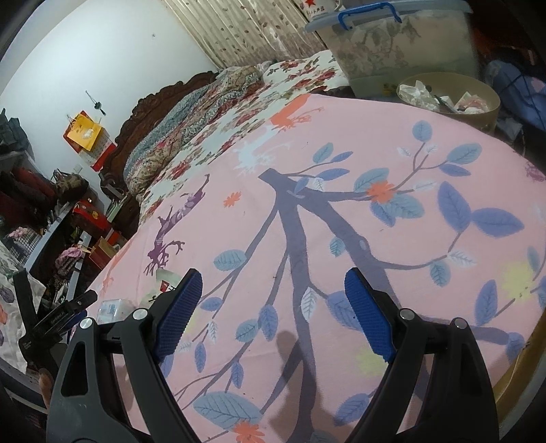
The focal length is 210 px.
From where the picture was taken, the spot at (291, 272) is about 6.8 inches away.
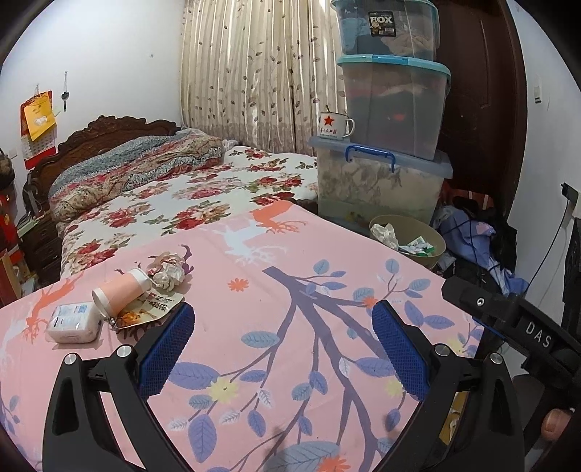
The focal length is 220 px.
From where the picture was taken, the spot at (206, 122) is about 72.1 inches away.
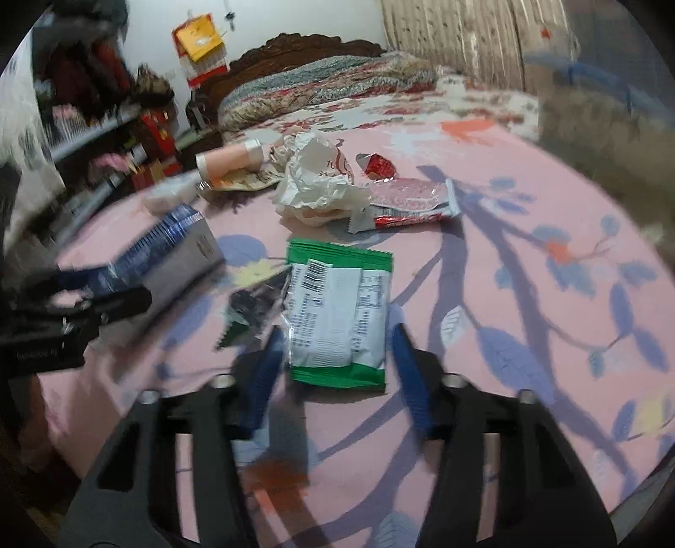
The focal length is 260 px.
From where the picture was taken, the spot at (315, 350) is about 4.3 inches away.
